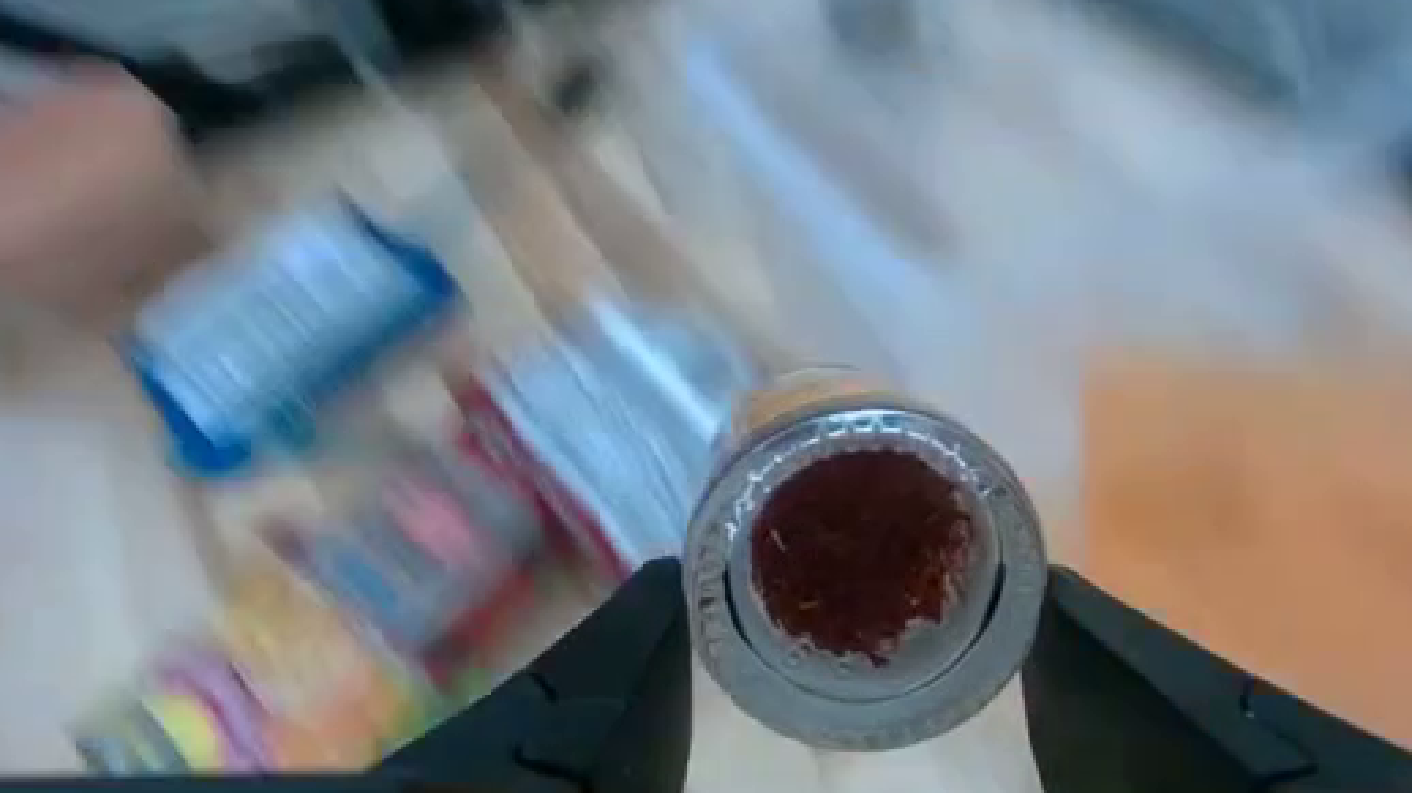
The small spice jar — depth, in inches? 4.1
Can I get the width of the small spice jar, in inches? 1.6
